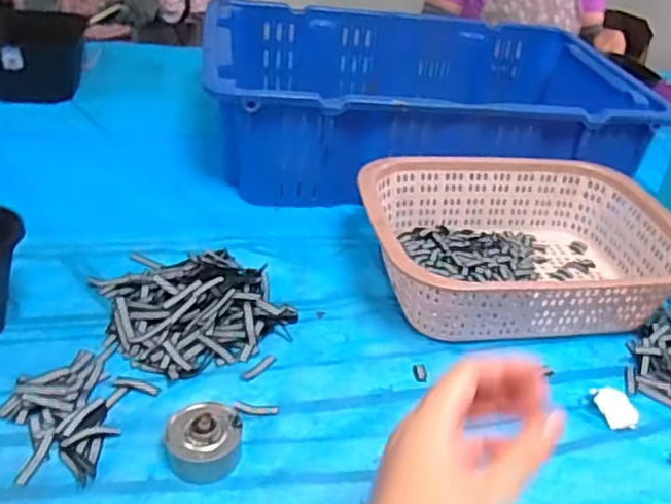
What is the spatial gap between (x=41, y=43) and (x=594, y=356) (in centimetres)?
97.7

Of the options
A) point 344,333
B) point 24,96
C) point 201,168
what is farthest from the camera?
point 24,96

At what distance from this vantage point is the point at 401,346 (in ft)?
2.131

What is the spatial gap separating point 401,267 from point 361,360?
105 millimetres

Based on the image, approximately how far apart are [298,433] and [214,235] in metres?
0.331

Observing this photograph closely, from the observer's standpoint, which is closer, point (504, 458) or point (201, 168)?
point (504, 458)

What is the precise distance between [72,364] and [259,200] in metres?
0.345

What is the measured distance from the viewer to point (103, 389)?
58.2 cm

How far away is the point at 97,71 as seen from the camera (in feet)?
4.042

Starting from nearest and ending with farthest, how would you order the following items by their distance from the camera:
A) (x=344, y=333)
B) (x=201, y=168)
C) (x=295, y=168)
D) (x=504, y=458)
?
1. (x=504, y=458)
2. (x=344, y=333)
3. (x=295, y=168)
4. (x=201, y=168)

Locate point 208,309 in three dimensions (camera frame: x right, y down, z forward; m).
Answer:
(-0.127, 0.059, 0.637)

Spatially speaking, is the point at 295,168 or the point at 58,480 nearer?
the point at 58,480

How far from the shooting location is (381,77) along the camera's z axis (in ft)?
3.905

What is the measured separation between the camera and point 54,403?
0.558 meters

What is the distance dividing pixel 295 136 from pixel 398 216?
0.547 feet

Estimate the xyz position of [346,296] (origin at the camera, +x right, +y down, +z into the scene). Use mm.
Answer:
(13, 51, 716)

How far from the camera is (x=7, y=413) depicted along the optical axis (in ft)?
1.827

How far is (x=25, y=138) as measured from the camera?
101.4 cm

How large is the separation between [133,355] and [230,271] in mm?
131

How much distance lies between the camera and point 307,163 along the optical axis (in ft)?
2.735

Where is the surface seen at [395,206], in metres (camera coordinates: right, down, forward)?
(0.079, -0.059, 0.809)

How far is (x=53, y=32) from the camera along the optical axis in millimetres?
1086

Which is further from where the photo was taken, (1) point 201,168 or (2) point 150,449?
(1) point 201,168
